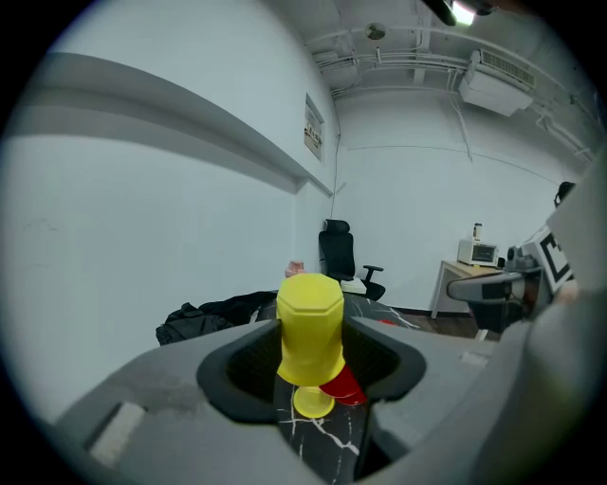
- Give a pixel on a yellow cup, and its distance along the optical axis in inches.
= (310, 327), 3.8 inches
